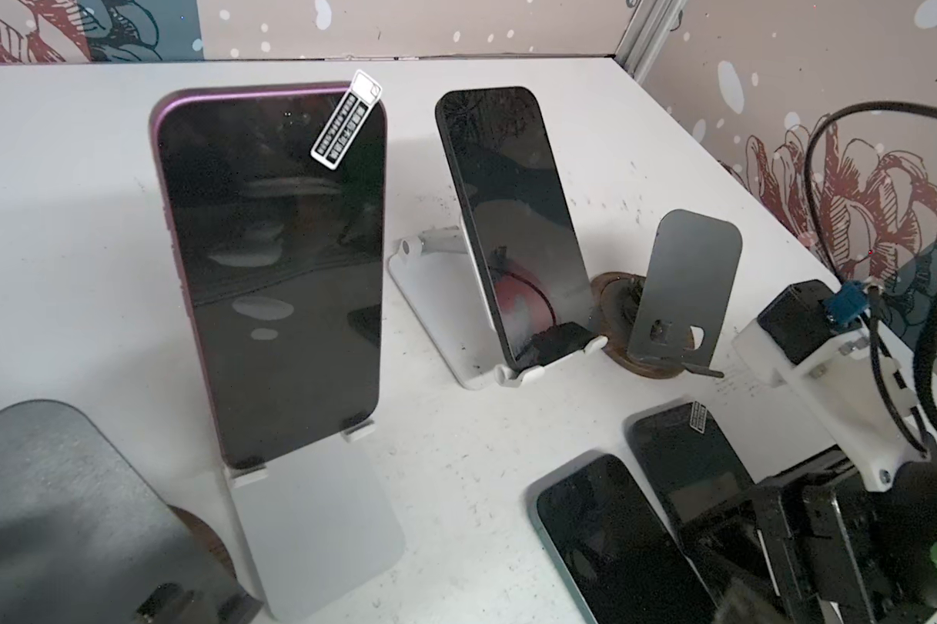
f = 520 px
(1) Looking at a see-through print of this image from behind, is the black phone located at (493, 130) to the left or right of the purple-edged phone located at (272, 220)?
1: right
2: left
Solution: 2
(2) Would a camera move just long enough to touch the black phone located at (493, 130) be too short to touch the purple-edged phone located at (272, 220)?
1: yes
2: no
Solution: 2
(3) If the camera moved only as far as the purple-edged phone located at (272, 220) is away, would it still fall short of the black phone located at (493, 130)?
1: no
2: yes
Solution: 2
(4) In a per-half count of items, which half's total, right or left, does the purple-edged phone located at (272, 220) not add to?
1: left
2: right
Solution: 2
